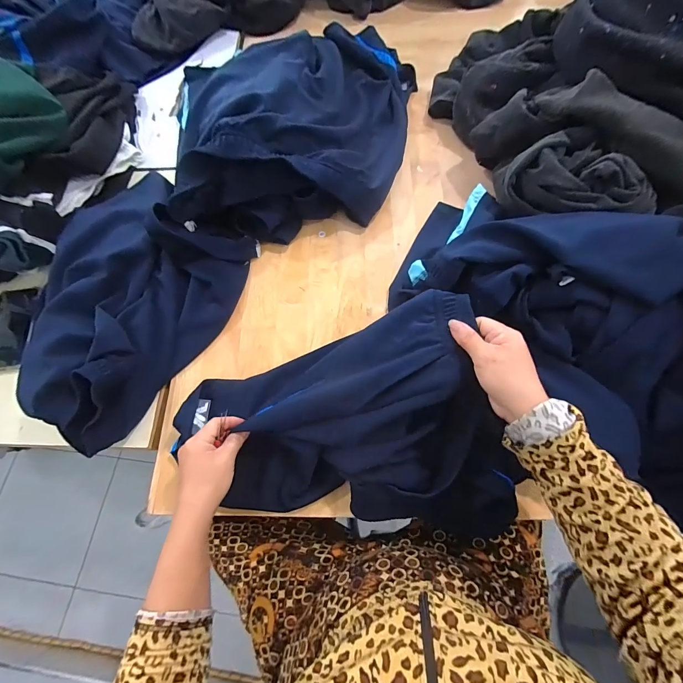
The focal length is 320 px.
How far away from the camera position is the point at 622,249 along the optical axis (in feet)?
1.210

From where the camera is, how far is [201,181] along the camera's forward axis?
19.25 inches

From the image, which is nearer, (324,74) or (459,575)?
(459,575)

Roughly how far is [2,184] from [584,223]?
2.706 feet

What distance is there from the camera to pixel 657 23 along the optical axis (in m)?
0.407

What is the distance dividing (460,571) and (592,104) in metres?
0.600

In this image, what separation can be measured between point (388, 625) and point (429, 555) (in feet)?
0.484

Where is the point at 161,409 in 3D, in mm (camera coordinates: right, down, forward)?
(-269, 102, 483)

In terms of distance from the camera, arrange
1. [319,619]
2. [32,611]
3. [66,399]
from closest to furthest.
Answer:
[319,619], [66,399], [32,611]

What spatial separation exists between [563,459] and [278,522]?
0.392m

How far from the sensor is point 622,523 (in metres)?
0.272

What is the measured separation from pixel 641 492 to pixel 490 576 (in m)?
0.203

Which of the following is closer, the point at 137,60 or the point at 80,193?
the point at 80,193

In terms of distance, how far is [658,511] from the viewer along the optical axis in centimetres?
27.4

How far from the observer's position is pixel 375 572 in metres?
0.369

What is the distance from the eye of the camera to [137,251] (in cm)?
50.2

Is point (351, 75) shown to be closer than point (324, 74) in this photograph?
No

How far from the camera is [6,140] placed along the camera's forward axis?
0.497 m

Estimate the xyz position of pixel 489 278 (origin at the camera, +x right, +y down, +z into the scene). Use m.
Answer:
(0.187, -0.080, 0.410)

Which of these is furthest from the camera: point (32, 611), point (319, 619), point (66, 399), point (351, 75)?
point (32, 611)

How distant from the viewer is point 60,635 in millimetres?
986

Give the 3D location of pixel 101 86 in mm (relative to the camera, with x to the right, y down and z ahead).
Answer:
(-502, -535, 675)

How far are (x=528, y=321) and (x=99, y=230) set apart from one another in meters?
0.648
